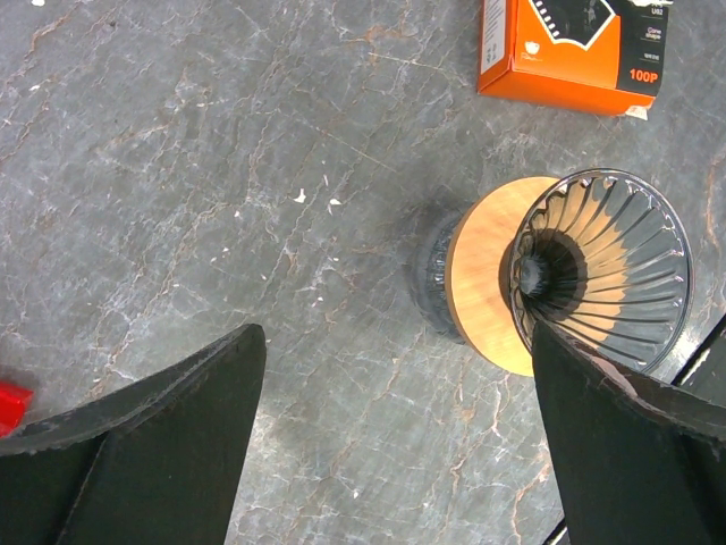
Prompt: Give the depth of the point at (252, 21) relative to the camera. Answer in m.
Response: approximately 0.354 m

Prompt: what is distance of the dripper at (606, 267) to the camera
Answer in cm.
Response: approximately 27.7 cm

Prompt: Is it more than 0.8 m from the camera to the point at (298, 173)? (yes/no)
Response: no

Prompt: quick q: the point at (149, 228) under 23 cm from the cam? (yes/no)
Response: no

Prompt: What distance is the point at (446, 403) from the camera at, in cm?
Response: approximately 38.8 cm

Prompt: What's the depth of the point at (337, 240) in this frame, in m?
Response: approximately 0.369 m

